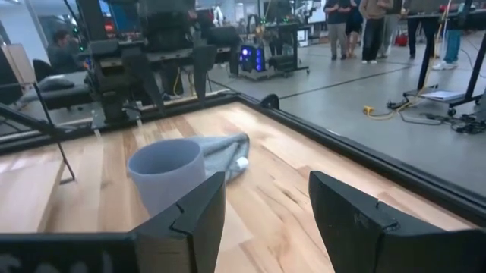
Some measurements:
the blue-grey mug near (165, 178) left or right of hand = left
distance camera to the blue-grey mug near (165, 178) (cm) = 26.2
